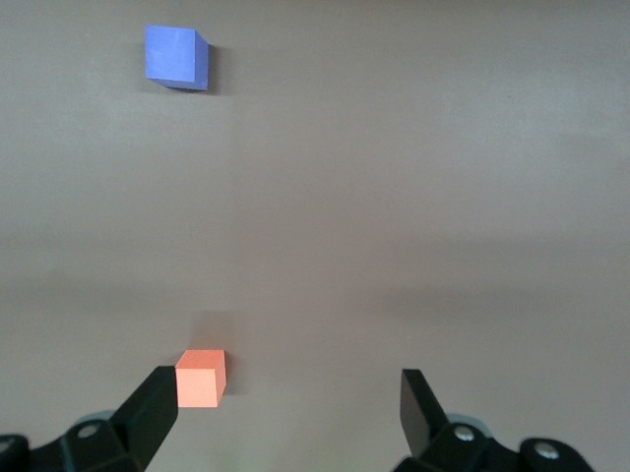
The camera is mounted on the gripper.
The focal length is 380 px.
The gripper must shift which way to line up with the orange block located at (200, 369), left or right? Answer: left
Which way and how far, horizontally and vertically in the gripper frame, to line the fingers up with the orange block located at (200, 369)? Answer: 15.5 cm left, 17.4 cm down
